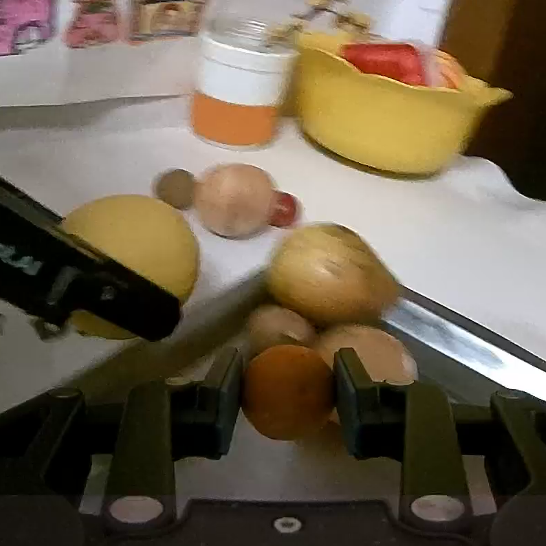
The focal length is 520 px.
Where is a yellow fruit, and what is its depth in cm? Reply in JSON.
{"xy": [137, 245], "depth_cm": 17.3}
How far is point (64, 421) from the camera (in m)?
0.075
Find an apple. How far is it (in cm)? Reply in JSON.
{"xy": [326, 276], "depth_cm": 24.4}
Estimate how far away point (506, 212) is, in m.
0.469
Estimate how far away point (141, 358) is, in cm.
21.0
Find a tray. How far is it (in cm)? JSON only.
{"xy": [488, 362], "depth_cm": 26.2}
